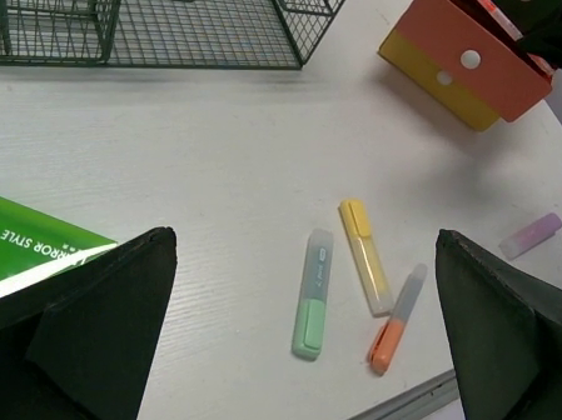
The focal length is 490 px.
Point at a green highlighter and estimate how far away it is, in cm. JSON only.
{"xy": [307, 341], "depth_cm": 39.9}
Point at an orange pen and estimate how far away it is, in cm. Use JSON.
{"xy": [389, 335], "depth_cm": 43.2}
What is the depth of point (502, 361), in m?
0.093
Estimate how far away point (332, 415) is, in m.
0.390
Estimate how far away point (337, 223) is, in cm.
49.3
